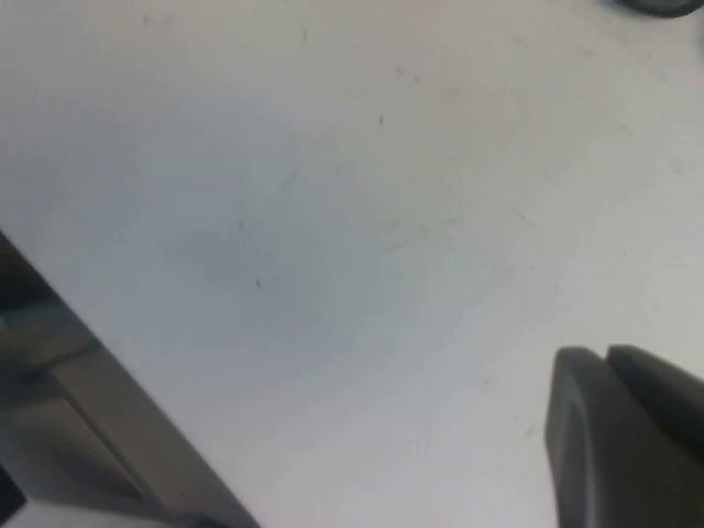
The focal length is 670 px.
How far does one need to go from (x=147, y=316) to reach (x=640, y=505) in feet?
0.967

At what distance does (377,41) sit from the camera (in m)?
0.321

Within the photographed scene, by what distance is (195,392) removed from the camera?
325 millimetres

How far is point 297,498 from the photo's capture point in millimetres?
309

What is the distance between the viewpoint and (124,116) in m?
0.347

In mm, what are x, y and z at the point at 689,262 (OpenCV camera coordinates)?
(142, -7, 281)

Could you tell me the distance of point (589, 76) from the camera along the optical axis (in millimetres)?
299

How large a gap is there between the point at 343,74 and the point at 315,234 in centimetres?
7.9

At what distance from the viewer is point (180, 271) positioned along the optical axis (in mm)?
328

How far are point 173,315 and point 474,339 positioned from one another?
147 mm

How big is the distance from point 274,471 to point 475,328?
115 millimetres

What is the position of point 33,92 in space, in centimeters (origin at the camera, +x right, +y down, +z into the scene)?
(-16.8, -9.9, 35.8)

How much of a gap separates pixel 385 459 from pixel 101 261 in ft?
0.561

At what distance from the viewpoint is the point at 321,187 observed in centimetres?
31.8

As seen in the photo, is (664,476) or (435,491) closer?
(664,476)

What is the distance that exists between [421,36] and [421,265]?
11.0 centimetres

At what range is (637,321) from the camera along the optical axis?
0.933 feet

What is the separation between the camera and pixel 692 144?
286 mm

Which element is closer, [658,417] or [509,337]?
[658,417]

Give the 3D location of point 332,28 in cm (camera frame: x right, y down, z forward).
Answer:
(-0.8, -12.2, 32.8)

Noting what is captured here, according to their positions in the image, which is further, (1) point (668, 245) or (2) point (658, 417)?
(1) point (668, 245)
